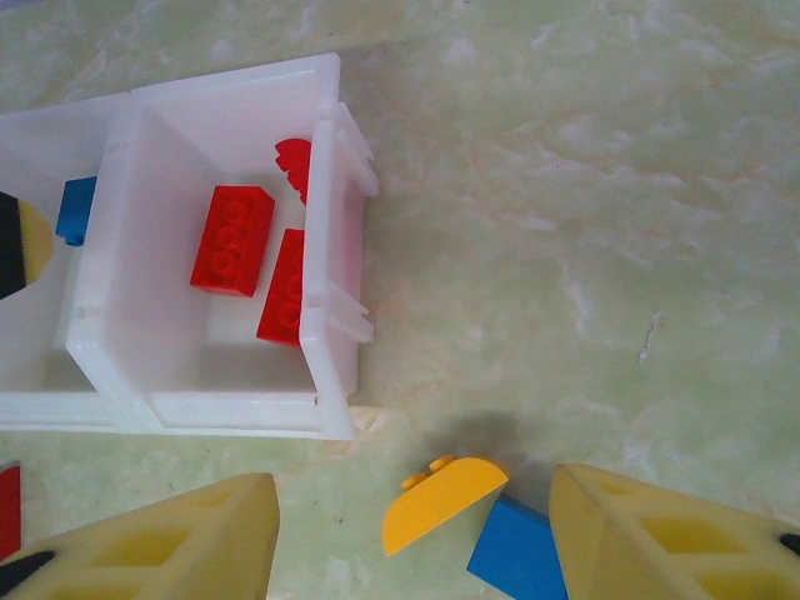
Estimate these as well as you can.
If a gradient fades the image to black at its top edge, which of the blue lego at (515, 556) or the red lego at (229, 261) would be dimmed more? the red lego
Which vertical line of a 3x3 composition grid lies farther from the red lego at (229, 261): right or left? right
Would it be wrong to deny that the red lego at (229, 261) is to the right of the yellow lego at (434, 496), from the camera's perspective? no
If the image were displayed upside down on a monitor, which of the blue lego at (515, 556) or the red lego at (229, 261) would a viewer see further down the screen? the red lego
